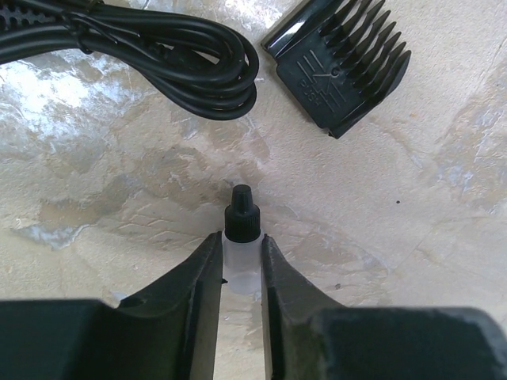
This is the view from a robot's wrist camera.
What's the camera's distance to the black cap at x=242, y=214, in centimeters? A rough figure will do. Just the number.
13
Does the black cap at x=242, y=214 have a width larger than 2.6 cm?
No.
